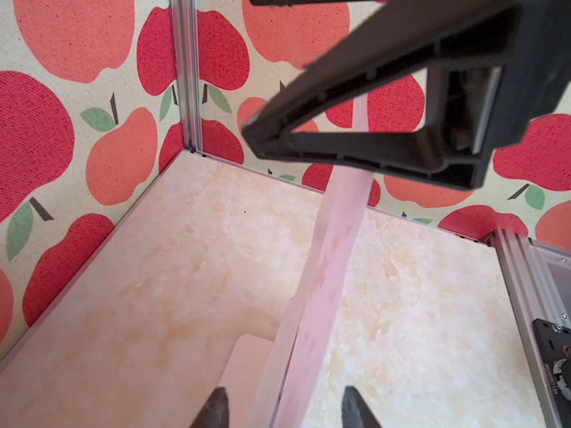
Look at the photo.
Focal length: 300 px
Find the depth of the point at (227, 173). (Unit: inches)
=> Looks like 25.5 inches.
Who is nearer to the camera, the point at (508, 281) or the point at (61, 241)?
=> Closer: the point at (61, 241)
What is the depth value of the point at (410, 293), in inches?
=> That's 20.7 inches.
